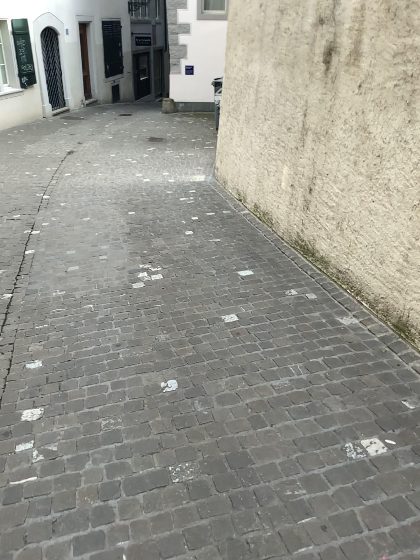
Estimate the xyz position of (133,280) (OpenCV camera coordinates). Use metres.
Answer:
(-0.64, 0.00, 4.01)

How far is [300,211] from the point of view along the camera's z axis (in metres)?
4.30

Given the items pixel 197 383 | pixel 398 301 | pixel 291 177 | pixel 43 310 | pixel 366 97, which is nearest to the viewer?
pixel 197 383

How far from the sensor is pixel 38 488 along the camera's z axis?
1.96 meters

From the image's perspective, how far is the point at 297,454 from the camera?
207 cm

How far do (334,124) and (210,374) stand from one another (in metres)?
2.08

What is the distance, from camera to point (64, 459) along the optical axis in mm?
2108

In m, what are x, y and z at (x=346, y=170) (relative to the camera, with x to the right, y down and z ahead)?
(0.96, -0.78, 3.44)

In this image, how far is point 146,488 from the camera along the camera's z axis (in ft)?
6.33

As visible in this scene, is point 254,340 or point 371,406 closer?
point 371,406

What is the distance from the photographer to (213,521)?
1.78 metres

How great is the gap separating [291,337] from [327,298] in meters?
0.64

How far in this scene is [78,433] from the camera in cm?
226

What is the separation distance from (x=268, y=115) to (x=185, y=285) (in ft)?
7.12

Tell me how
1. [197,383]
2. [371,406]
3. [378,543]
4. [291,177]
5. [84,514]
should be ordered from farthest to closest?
[291,177], [197,383], [371,406], [84,514], [378,543]

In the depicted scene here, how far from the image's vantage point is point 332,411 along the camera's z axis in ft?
7.67

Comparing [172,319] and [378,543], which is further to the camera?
[172,319]

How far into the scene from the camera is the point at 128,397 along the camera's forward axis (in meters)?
2.51

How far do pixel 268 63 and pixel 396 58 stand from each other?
7.76ft

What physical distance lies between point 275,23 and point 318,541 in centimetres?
448

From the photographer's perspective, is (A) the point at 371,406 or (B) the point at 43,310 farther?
(B) the point at 43,310

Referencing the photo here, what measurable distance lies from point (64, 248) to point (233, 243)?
1695mm

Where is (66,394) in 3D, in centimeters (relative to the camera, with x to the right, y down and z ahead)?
(-75, 60, 255)
